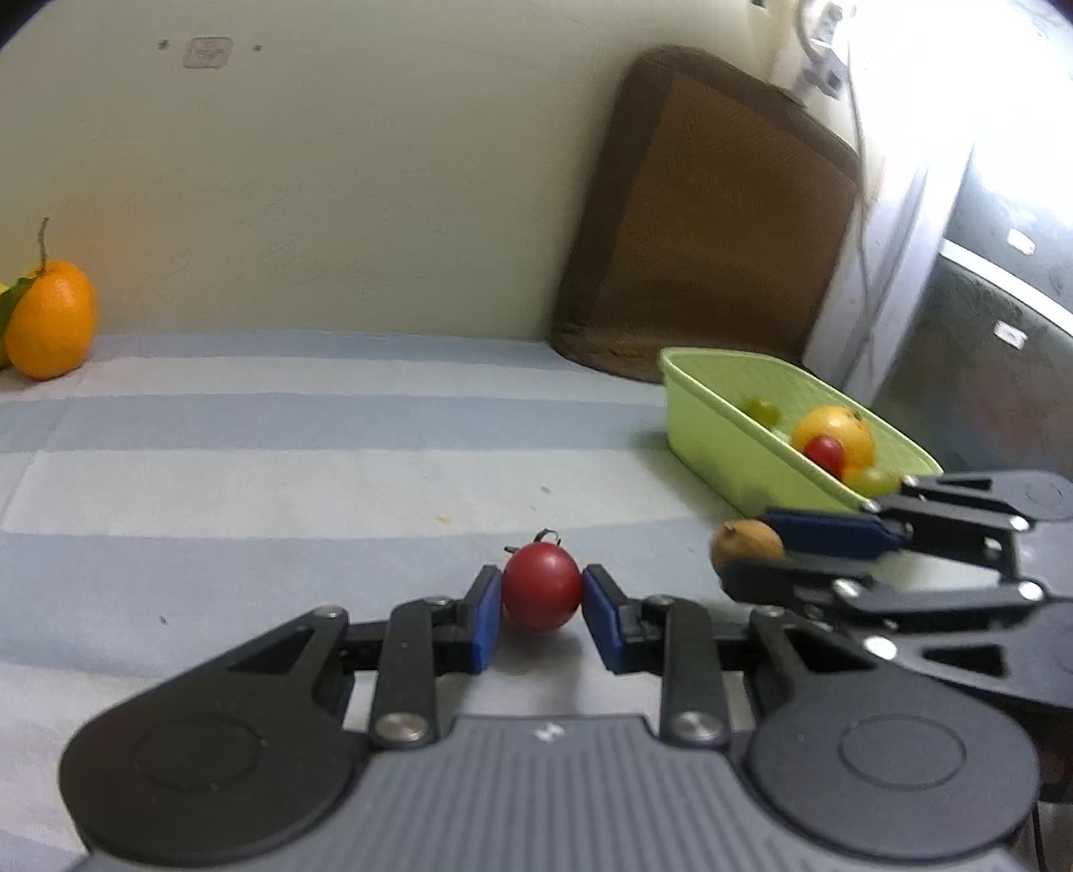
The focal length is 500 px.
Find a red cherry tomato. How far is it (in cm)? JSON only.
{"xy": [542, 579], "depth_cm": 14.5}
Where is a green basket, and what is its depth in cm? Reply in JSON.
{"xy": [746, 464], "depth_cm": 24.4}
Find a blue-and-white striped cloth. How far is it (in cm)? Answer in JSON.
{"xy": [192, 492], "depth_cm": 17.2}
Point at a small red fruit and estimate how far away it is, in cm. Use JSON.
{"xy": [825, 452], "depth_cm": 25.3}
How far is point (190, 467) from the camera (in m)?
0.18
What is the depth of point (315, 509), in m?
0.19
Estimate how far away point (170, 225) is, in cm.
25.5
